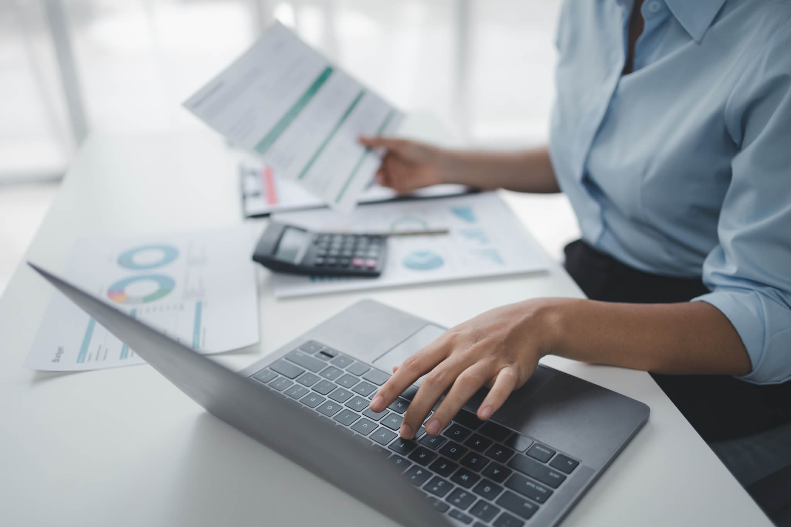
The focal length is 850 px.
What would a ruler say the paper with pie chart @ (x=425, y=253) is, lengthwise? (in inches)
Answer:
11.6 inches end to end.
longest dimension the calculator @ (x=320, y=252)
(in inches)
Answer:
Best guess, 5.5 inches.
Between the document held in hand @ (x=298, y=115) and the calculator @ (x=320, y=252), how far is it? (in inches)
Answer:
7.2 inches or so.
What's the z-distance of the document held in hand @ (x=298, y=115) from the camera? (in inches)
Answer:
Depth: 39.0 inches.
